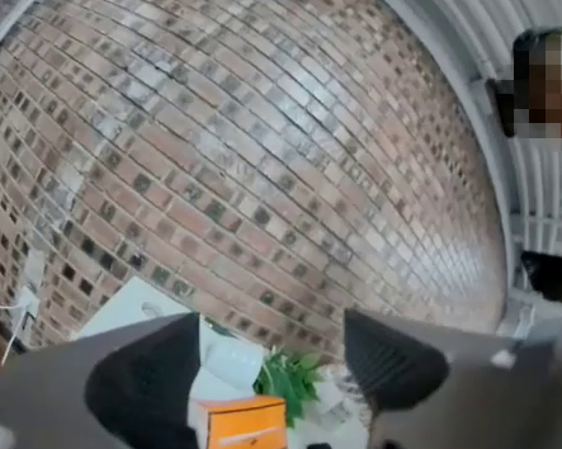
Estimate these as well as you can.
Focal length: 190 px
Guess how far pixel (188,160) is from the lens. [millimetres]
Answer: ~441 millimetres
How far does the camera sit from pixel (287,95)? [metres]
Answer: ~0.494 metres
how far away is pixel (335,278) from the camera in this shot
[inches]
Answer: ~24.2 inches
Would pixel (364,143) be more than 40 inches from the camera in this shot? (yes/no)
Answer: No
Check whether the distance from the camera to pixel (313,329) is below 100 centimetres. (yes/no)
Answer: Yes
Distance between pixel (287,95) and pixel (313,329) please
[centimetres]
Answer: ~75.0 centimetres
